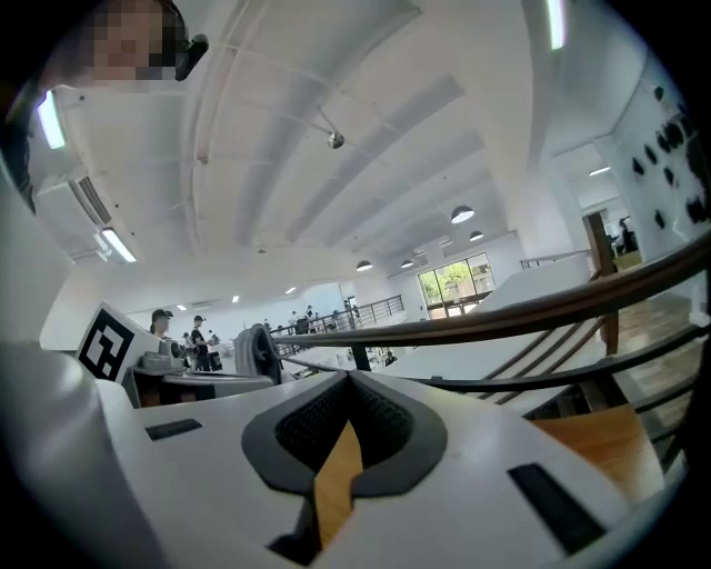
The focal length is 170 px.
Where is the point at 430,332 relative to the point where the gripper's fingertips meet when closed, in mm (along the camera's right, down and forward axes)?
(253, 81, 382)

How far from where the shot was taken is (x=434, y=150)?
94.15 inches

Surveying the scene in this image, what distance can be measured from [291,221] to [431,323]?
410.2 centimetres

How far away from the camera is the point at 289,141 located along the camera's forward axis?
184.9 cm

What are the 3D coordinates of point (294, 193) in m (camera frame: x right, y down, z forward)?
(-1.105, -1.877, 2.941)

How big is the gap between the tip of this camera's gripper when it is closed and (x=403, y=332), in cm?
50.3

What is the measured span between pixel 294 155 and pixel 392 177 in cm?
194.1

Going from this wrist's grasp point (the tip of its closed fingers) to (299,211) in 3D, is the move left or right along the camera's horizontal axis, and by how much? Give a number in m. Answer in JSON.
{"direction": "left", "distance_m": 1.171}

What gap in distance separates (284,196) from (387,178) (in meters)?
2.068

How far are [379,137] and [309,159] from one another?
118.4cm

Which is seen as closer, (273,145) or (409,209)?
(273,145)

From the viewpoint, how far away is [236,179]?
6.902 ft

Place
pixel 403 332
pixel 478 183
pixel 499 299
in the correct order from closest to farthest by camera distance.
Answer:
pixel 403 332, pixel 499 299, pixel 478 183

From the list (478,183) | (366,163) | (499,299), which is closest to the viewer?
(499,299)

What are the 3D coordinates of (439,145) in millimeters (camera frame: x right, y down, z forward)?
(1579, -2610, 2272)

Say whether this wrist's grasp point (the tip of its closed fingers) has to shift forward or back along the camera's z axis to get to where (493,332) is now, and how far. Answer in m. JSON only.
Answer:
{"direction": "forward", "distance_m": 0.251}

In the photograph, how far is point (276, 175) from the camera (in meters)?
2.334

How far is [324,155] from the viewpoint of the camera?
228.2 cm

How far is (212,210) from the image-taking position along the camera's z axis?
244.9cm

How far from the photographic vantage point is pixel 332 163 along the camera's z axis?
250.8cm

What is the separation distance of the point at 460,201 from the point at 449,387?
16.930 feet

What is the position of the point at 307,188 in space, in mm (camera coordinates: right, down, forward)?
(-854, -1956, 2901)

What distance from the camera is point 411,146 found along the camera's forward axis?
2.300 m

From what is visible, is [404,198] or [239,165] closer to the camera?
[239,165]

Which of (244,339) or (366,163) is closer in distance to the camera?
(244,339)

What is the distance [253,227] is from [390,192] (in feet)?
10.623

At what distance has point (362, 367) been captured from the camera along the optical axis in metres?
0.777
